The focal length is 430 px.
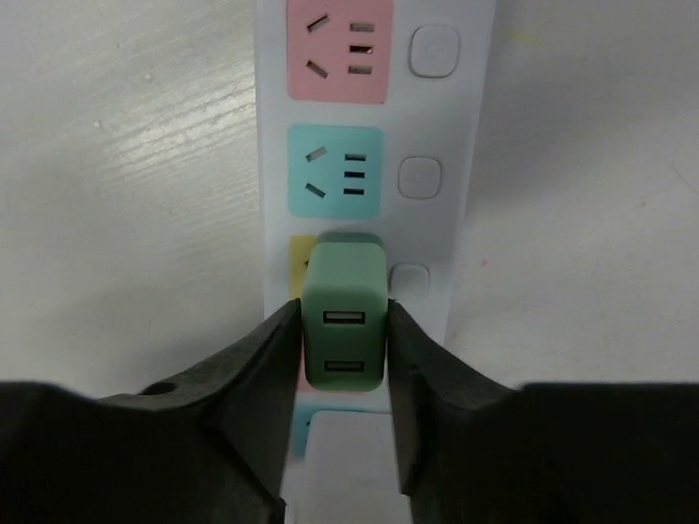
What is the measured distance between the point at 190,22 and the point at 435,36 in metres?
0.095

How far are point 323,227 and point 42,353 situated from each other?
17.8cm

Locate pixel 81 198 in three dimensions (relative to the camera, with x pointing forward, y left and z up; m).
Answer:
(0.191, 0.125, 0.028)

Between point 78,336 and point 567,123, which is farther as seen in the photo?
point 78,336

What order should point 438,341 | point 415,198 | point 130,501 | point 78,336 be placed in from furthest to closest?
point 78,336
point 438,341
point 415,198
point 130,501

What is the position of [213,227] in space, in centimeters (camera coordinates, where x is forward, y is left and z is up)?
(19.5, 6.6, 1.5)

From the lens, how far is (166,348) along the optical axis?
0.222 metres

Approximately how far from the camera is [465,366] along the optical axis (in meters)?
0.092

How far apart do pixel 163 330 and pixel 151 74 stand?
0.396ft

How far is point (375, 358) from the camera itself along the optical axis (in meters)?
0.138

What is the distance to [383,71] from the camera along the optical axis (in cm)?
14.1

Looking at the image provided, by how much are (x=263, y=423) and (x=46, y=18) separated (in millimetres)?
177

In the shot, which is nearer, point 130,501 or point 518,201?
point 130,501

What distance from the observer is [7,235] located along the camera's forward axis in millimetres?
199

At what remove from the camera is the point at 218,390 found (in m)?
0.075

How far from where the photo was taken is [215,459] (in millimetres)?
64

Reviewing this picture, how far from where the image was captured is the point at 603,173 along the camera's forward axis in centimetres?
18.2

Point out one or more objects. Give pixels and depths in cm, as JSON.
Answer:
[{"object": "white power strip", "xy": [371, 141], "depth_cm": 14.9}, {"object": "green plug", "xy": [344, 329], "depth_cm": 13.4}]
